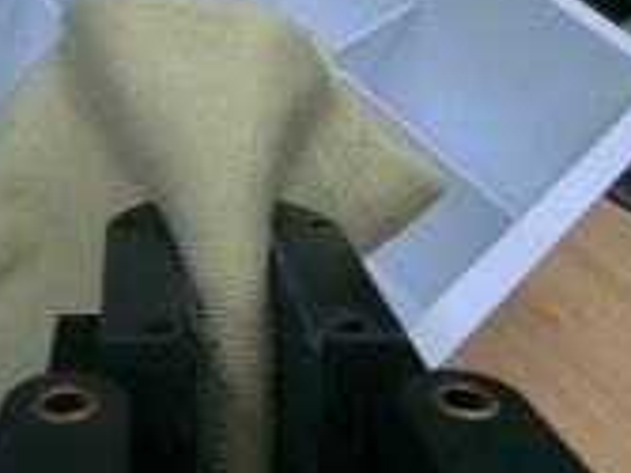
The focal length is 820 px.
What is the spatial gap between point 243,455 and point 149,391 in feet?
0.060

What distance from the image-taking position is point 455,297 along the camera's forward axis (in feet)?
0.602

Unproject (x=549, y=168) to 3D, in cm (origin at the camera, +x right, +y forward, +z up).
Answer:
(7.5, 29.2, 2.3)

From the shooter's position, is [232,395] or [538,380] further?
[538,380]

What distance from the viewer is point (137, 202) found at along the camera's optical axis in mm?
105

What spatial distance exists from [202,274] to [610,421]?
232 millimetres

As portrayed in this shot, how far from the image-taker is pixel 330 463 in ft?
0.245

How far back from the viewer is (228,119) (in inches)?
3.69

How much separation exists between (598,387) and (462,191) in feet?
0.303

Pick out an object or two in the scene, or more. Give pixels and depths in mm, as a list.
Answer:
- pale yellow sock [183,138]: 92 mm

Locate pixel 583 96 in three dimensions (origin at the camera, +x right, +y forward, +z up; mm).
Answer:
(81, 275, 44)

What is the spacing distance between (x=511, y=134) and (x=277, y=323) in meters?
0.223

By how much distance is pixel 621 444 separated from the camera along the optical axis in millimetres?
284

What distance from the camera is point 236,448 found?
0.278 ft

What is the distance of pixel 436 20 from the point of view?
29.2 centimetres

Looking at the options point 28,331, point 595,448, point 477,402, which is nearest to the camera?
point 477,402

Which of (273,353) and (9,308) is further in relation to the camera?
(9,308)

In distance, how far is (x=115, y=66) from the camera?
9.7 cm
